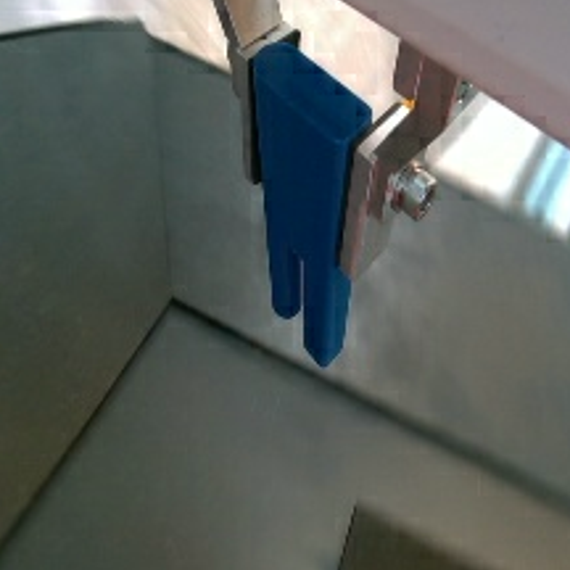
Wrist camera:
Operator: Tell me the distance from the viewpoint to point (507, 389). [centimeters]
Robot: Approximately 42.1cm.
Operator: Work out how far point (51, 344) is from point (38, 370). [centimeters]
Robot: Approximately 1.8cm.
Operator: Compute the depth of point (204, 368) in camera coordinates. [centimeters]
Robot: Approximately 39.0cm.
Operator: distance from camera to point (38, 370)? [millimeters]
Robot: Approximately 283mm.
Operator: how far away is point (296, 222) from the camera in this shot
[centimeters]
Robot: Approximately 13.8cm.
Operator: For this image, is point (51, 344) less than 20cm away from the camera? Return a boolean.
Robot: False
